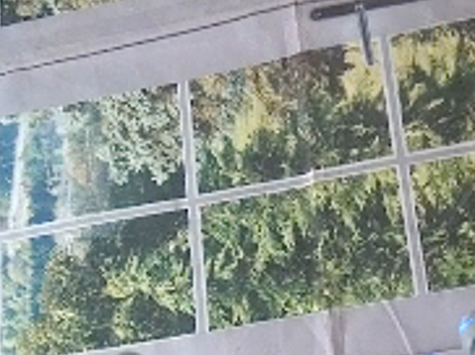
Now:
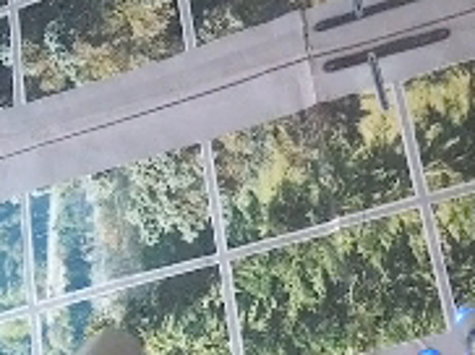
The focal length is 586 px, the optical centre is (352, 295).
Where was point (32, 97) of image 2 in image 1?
[7, 21]
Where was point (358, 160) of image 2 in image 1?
[338, 114]
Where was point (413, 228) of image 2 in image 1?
[389, 188]
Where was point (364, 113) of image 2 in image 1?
[347, 66]
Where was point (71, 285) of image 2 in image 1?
[35, 218]
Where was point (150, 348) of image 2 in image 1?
[111, 288]
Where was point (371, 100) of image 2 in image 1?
[357, 53]
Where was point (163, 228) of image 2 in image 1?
[133, 167]
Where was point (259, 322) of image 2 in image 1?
[225, 271]
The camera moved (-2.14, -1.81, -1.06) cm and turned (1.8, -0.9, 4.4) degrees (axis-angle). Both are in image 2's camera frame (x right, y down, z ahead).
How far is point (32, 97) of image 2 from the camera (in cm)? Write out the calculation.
Match in image 1: (7, 21)
Lens distortion: small, but non-square pixels can throw off triangulation
Depth ≈ 62.2 cm
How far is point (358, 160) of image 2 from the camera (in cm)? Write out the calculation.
Match in image 1: (338, 114)
Lens distortion: small, but non-square pixels can throw off triangulation
Depth ≈ 55.4 cm
